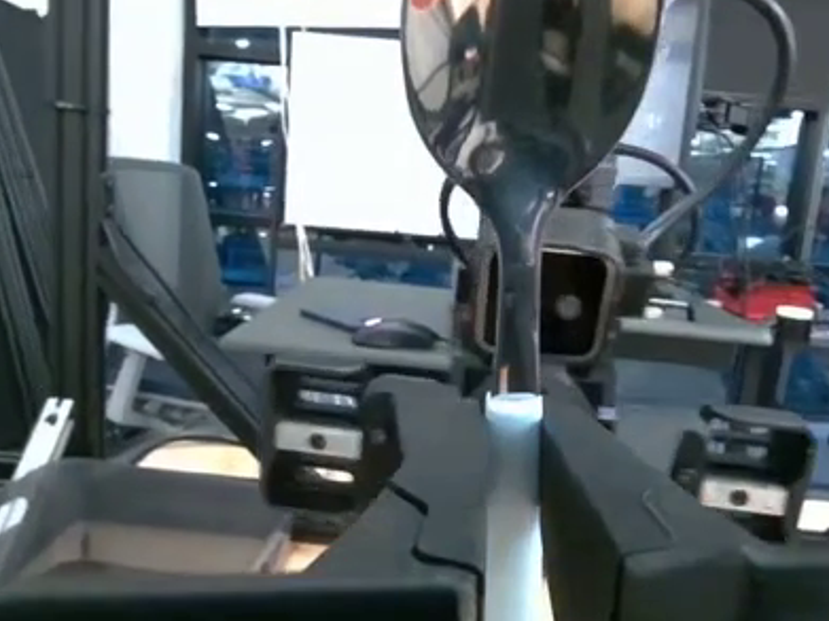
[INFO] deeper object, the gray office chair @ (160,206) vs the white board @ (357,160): The white board.
